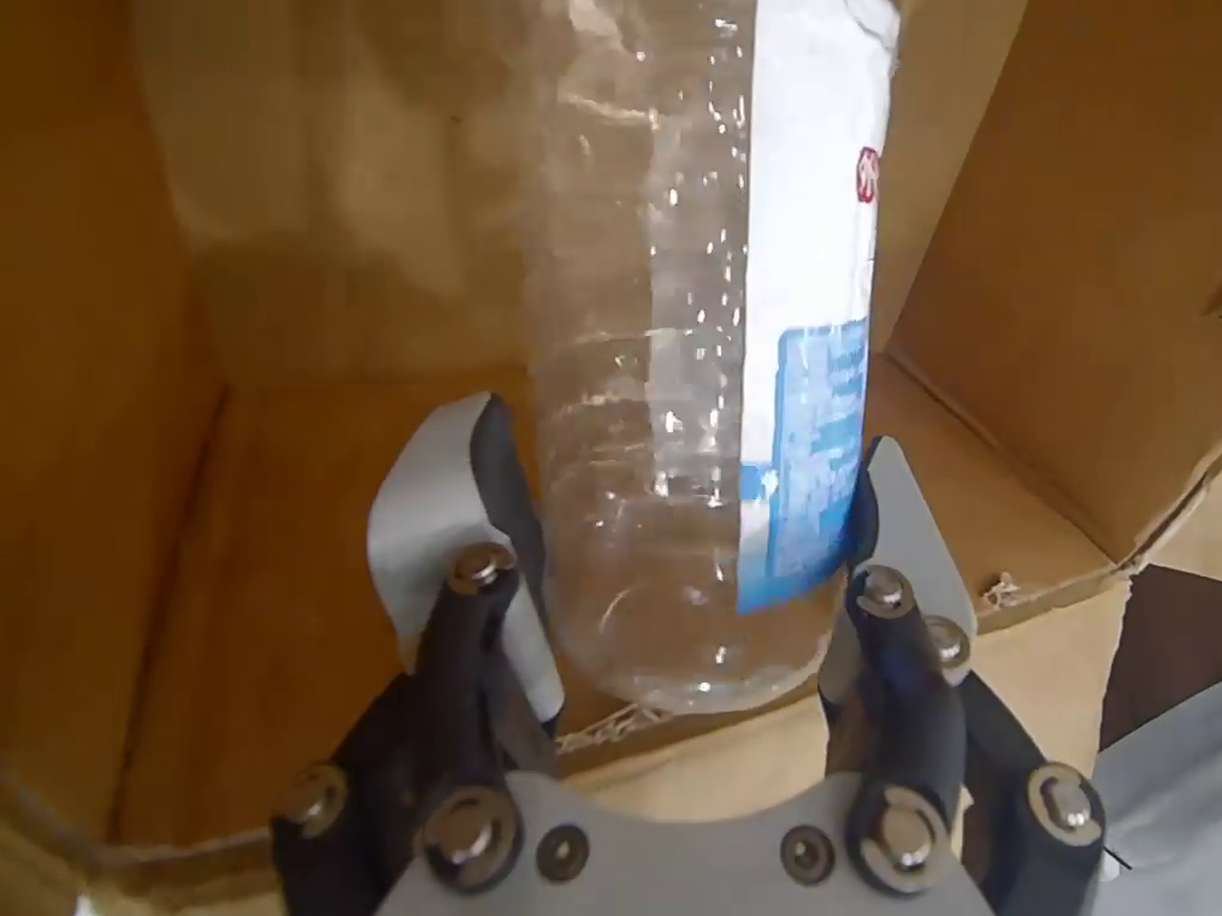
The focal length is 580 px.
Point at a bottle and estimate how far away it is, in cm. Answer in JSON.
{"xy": [689, 165], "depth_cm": 7.8}
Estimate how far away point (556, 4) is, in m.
0.072
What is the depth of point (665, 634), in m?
0.106
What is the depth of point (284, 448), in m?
0.174
